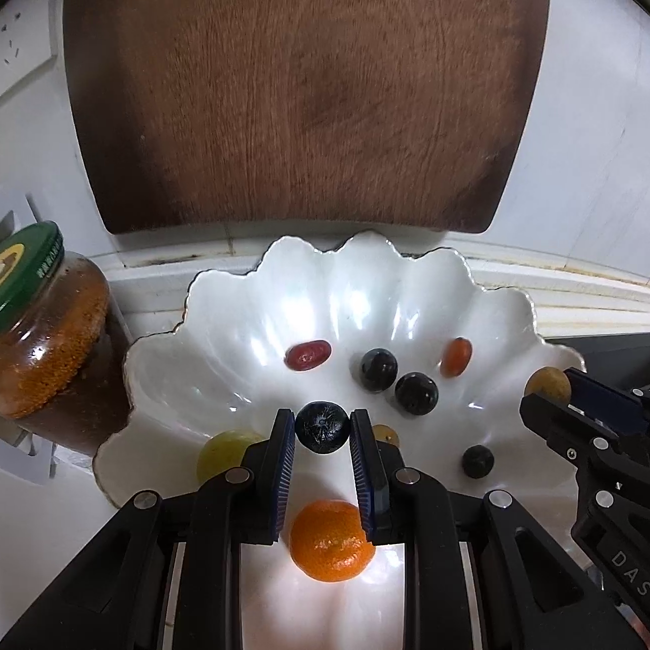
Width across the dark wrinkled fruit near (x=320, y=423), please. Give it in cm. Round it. About 2 centimetres, judging by the image.
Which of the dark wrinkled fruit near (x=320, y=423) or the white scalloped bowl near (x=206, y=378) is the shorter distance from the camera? The dark wrinkled fruit is closer.
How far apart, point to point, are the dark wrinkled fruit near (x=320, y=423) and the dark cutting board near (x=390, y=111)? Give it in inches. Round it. Approximately 6 inches.
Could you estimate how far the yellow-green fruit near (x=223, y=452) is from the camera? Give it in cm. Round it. The depth is 14 centimetres.
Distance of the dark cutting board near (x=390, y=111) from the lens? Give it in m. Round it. Estimated at 0.13 metres.
